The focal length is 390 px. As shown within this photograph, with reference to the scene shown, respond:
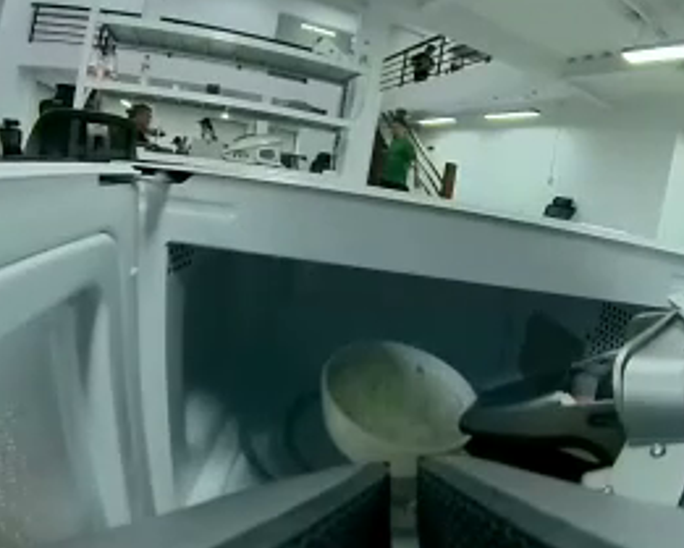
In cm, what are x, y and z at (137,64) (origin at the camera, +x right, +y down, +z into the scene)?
(-142.6, -140.5, 242.4)

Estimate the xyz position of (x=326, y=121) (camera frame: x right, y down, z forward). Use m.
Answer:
(-0.139, -1.166, 2.946)

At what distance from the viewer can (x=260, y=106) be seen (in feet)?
8.733

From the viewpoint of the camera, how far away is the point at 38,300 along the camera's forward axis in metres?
0.104

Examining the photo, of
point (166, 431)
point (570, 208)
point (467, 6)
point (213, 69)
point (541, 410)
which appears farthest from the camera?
point (570, 208)

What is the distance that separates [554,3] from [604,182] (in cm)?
248.6

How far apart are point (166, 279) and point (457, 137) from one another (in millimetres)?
5422

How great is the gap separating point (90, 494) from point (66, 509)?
0.019 metres

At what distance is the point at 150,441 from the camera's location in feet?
0.660

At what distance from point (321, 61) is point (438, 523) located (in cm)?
307.4

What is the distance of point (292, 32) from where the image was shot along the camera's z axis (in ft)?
12.781

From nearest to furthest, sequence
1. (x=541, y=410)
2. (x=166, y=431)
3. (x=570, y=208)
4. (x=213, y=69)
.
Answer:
(x=541, y=410) → (x=166, y=431) → (x=213, y=69) → (x=570, y=208)

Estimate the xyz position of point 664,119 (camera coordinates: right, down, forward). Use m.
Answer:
(3.730, -1.847, 3.548)

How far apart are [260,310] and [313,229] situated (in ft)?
0.909

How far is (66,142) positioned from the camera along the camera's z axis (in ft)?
3.042

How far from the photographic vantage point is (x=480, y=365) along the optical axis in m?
0.420

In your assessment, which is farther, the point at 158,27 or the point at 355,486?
the point at 158,27

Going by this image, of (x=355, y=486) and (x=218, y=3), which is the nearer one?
(x=355, y=486)

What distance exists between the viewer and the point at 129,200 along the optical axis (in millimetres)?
157

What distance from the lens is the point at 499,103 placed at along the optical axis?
4626 mm

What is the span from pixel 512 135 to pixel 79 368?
557.9cm

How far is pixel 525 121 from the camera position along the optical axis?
4715mm
